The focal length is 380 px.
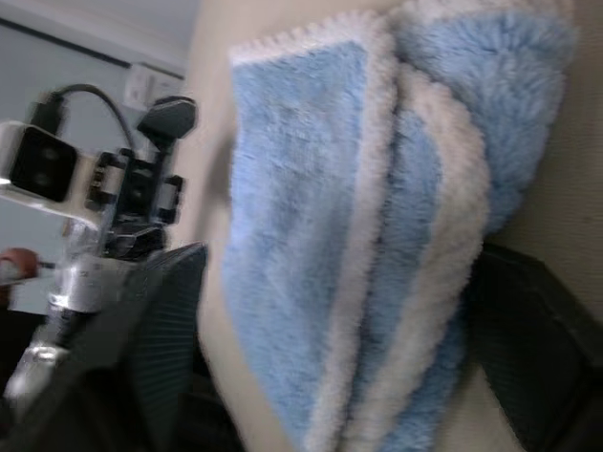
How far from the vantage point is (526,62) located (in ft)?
0.236

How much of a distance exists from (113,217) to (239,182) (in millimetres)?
124

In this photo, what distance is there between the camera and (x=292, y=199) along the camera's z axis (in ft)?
0.409

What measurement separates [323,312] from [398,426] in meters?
0.033

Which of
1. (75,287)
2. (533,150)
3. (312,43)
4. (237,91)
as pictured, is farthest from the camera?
(75,287)

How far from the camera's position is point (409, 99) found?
8.3 cm

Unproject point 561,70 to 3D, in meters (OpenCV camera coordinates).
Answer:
(0.050, -0.030, 0.073)

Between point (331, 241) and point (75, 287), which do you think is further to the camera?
point (75, 287)

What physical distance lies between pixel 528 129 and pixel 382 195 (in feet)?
0.102

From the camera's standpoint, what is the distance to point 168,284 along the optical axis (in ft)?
0.244

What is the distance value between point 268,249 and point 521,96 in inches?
3.51

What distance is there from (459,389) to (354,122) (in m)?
0.069

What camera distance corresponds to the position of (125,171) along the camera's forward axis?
0.821 feet

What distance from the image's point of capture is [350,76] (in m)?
0.095

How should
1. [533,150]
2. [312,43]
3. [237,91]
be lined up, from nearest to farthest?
[533,150] → [312,43] → [237,91]

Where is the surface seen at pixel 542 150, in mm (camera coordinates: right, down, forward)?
(49, -15, 76)

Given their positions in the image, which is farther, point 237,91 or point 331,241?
point 237,91

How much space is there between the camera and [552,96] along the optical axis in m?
0.072

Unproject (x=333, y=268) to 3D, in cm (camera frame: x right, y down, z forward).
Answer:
(0.8, 1.1, 9.5)

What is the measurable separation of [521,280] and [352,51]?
0.217 ft

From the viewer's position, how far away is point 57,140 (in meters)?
0.237

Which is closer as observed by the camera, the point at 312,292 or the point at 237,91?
the point at 312,292

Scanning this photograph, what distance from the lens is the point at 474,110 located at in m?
0.077
